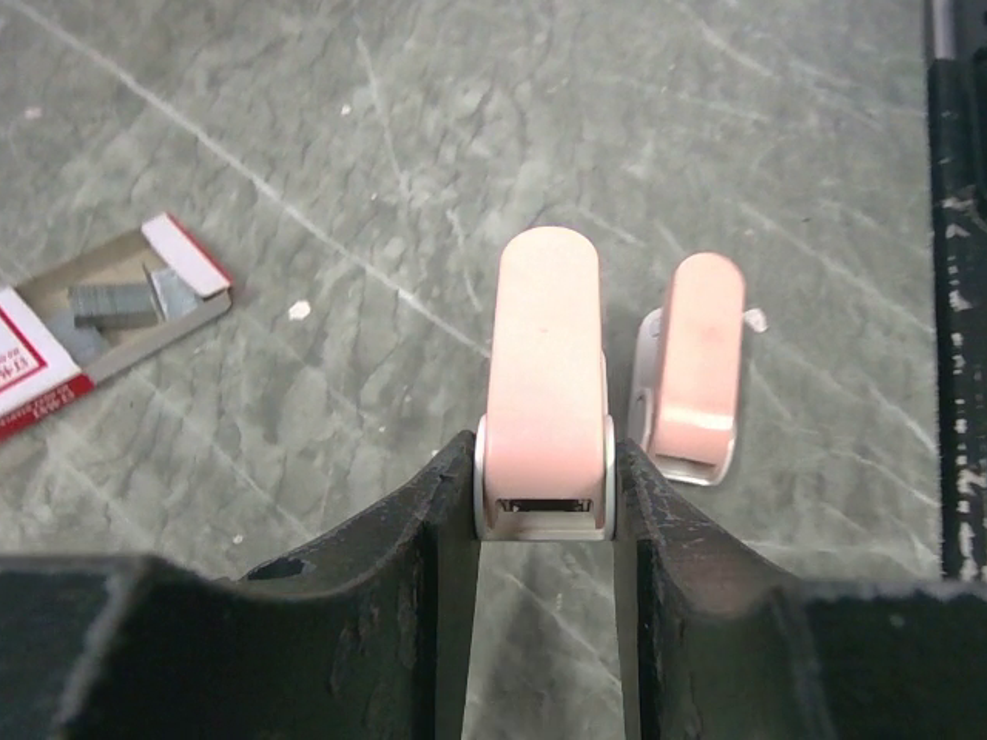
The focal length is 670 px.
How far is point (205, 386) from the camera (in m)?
0.199
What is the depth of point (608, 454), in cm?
12.8
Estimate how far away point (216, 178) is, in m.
0.239
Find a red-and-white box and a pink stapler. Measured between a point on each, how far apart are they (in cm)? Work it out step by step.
Red-and-white box: at (6, 373), depth ≈ 17.9 cm
Pink stapler: at (542, 489), depth ≈ 12.5 cm
Difference across the image ≈ 15.0 cm
Depth difference = 17.9 - 12.5 = 5.4 cm
Straight-line distance = √(difference across the image² + depth difference²) = √(15.0² + 5.4²) = 15.9 cm
